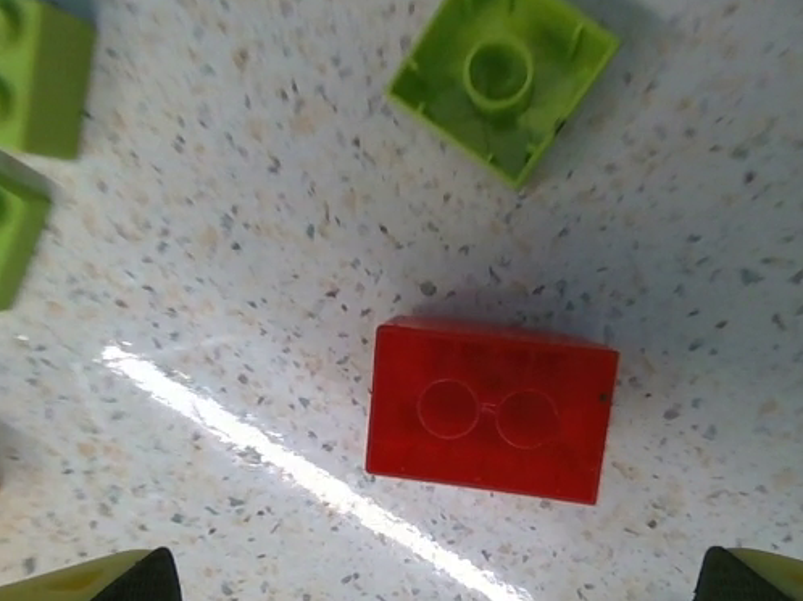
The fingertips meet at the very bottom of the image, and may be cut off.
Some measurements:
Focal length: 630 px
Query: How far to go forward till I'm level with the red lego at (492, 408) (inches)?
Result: 1.6 inches
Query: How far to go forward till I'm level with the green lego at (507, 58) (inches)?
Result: 2.5 inches
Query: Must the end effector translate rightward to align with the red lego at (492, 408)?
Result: Yes
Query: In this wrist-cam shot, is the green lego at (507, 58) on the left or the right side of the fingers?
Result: Right
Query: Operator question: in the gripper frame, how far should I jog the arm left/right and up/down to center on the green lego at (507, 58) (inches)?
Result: Right by 0.5 inches and up by 2.7 inches
